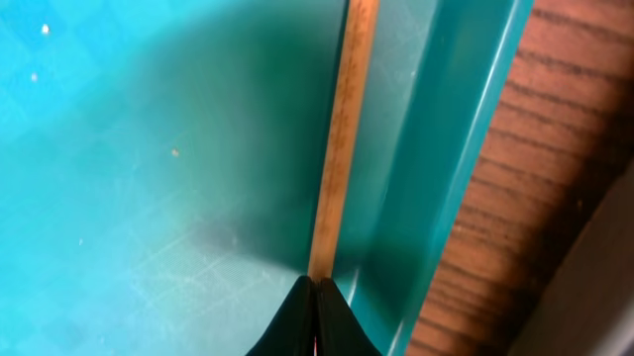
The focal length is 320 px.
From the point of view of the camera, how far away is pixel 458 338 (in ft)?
0.38

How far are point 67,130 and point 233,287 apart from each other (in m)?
0.07

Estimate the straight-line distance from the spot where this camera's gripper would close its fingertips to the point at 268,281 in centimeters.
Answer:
2.0

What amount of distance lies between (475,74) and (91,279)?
5.19 inches

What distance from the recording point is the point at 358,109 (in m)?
0.09

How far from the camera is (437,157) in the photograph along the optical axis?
0.09 meters

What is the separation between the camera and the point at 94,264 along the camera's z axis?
0.11 metres

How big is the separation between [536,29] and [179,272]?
5.10 inches

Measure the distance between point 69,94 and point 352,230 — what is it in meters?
0.09

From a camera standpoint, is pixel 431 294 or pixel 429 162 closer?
pixel 429 162

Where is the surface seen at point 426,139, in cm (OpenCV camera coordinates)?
(3.1, -1.0, 8.7)

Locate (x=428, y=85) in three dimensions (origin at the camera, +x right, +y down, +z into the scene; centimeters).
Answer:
(3.1, -2.5, 8.7)

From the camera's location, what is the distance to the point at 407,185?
0.301ft

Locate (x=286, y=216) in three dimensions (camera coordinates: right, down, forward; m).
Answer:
(-0.009, 0.012, 0.101)

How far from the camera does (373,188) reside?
98mm

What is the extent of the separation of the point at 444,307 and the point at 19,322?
0.489 ft

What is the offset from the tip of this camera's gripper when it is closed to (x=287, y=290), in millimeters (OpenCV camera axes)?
(-9, 4, 14)

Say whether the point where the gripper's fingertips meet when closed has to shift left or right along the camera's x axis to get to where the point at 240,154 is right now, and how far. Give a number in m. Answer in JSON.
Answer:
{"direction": "left", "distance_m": 0.022}

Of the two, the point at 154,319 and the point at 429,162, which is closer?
the point at 429,162

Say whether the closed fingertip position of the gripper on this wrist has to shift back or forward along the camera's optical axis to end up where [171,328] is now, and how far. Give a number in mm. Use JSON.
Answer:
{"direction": "forward", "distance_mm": 18}

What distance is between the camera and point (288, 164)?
0.10 meters

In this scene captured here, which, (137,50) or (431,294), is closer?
(137,50)

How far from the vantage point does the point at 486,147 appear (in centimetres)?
9.6

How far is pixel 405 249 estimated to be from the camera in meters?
0.09
